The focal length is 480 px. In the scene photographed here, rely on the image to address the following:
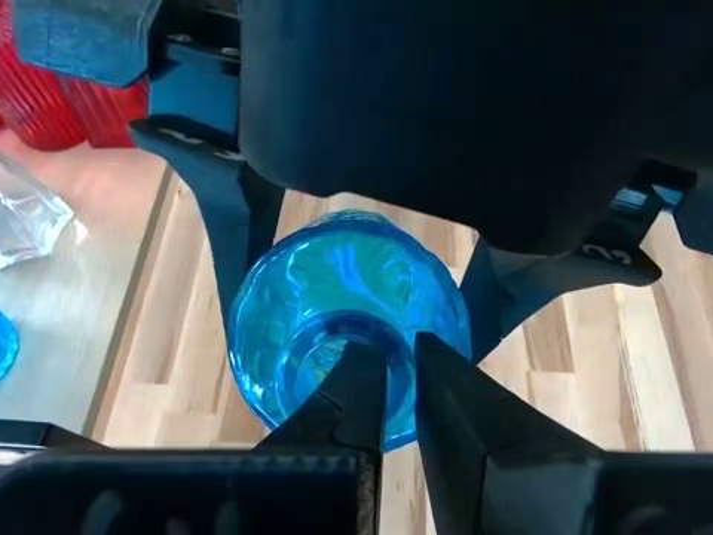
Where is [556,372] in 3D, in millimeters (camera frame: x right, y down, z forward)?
(176, 93, 421)

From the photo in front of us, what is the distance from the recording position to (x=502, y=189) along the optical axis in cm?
5.8

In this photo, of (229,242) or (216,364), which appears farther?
(216,364)

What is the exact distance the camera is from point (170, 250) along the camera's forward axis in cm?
48.9

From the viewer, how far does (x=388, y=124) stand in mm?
55

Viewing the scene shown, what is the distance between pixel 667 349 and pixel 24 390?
49.6 centimetres

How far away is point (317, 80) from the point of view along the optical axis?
0.173 feet

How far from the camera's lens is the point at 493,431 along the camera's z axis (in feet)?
0.208

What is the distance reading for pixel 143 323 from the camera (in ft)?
1.476

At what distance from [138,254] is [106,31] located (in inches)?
9.48

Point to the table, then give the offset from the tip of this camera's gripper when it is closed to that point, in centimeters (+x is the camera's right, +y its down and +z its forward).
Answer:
(654, 357), offset (25.7, 6.1, 31.7)

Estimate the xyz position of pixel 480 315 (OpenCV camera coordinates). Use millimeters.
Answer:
(35, 14, 135)

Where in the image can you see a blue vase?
[349,335]

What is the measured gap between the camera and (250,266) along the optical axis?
0.141 m

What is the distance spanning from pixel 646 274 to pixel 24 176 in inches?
13.04

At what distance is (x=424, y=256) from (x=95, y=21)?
3.45 inches

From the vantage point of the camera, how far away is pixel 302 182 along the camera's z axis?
6.2 centimetres

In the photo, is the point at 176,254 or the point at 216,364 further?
the point at 176,254

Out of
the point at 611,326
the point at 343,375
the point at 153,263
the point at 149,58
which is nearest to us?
the point at 343,375
